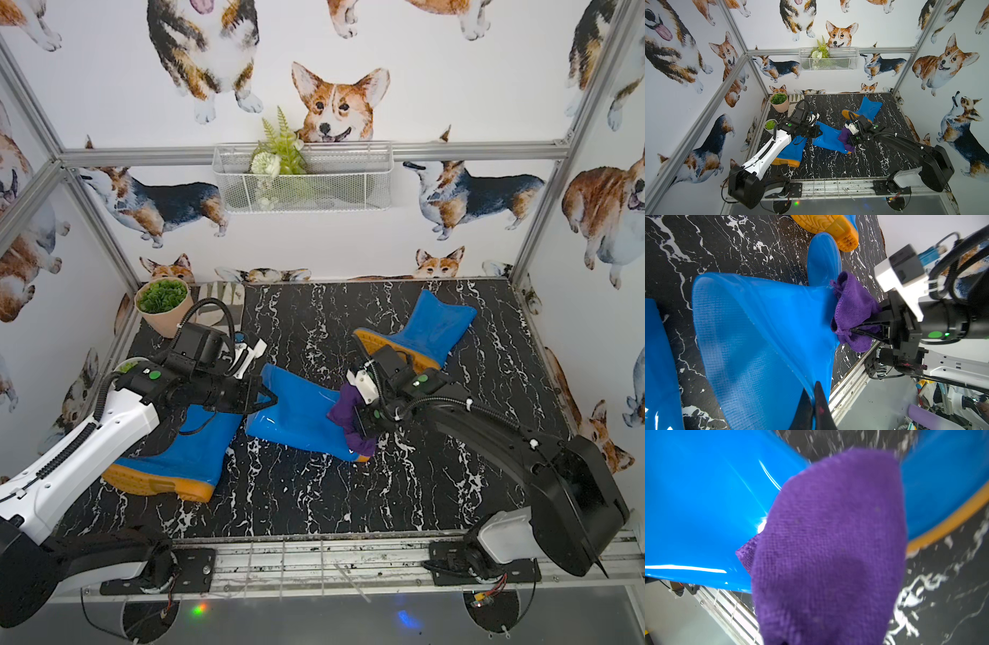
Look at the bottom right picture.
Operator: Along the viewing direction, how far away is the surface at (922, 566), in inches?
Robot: 6 inches
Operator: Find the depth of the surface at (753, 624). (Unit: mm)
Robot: 262 millimeters
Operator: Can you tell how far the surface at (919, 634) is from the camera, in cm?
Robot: 16 centimeters
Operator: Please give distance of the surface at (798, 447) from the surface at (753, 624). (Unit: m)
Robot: 0.34 meters
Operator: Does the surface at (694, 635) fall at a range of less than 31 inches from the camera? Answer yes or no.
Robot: Yes
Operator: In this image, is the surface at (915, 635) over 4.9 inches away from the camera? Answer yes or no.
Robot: Yes
